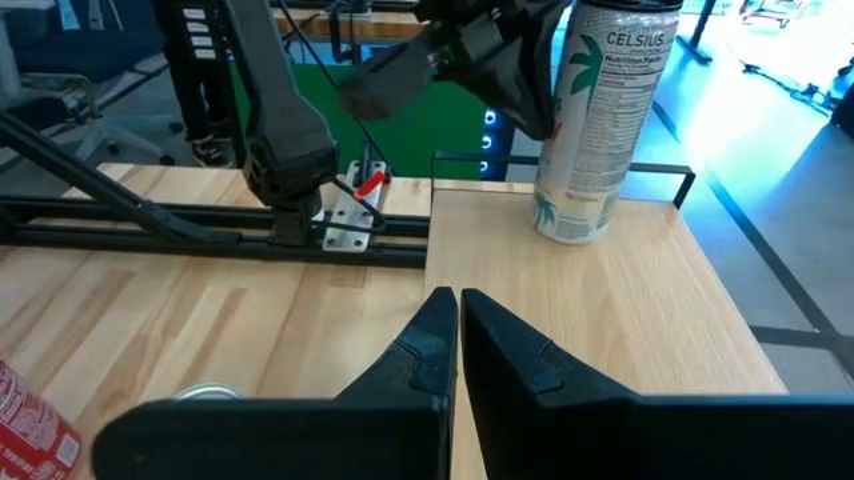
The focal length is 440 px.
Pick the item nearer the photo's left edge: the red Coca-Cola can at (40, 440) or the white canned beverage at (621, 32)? The red Coca-Cola can
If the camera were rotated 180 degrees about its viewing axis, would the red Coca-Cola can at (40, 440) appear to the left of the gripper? No
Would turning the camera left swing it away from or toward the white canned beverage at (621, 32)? Away from
